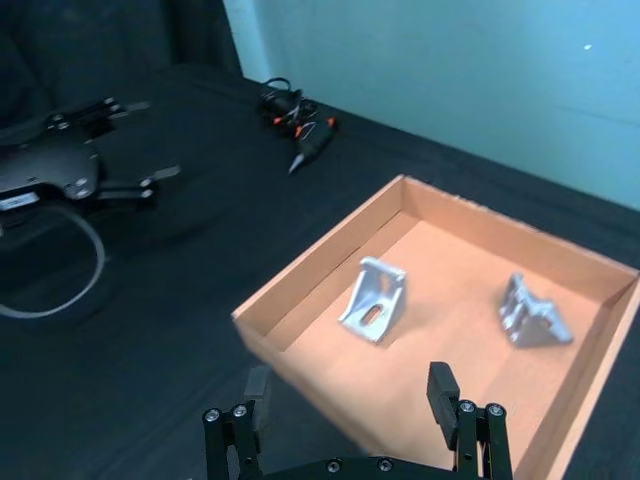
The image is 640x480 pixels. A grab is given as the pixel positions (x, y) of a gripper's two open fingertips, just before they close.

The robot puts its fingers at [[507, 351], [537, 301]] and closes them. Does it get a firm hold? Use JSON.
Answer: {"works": true}

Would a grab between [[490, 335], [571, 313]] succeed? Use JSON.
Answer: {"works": true}

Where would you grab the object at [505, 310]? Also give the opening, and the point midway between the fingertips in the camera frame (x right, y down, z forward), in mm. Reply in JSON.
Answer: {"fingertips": [[494, 282], [563, 366]], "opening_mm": 75, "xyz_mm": [146, 56, 277]}

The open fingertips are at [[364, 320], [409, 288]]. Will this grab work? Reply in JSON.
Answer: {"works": true}

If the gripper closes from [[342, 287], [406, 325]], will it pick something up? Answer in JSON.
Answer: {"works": true}

